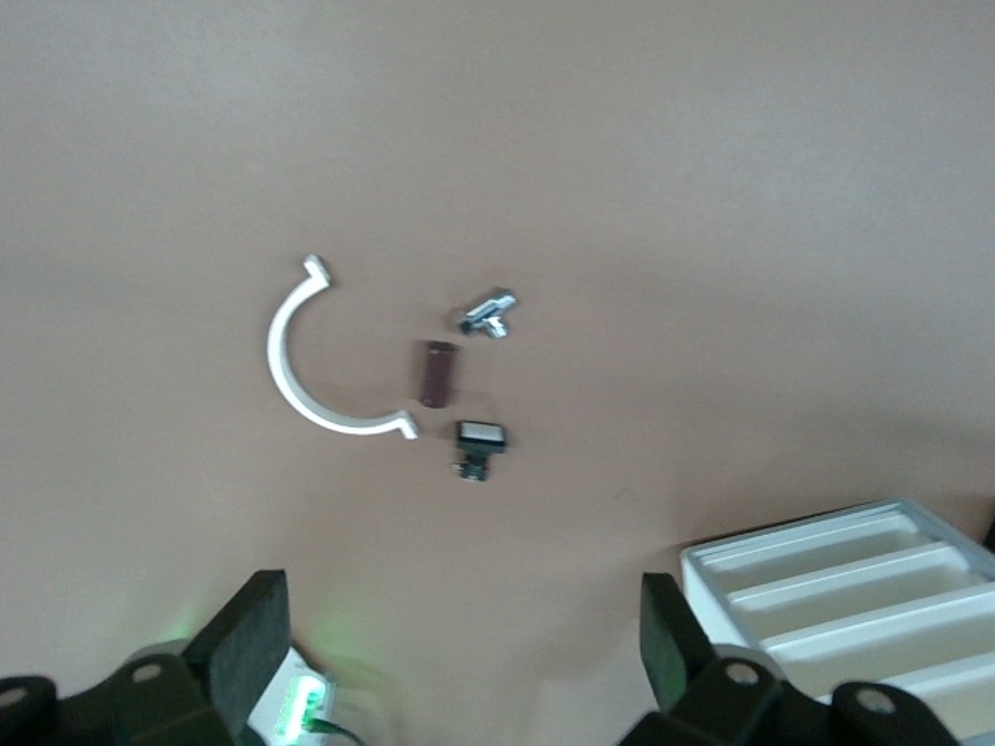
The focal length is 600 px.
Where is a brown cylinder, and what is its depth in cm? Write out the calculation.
Pixel: (440, 353)
Endpoints: (435, 408), (442, 342)
Span in the image = sqrt((442 - 435)^2 + (408 - 342)^2) = 66 px
Actual span: about 6.6 cm
Distance = focal length * actual span / span in the image = 600 * 6.6 / 66 = 60.0 cm
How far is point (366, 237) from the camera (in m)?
0.554
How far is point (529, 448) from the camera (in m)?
0.647
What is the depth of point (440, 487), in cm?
65.4
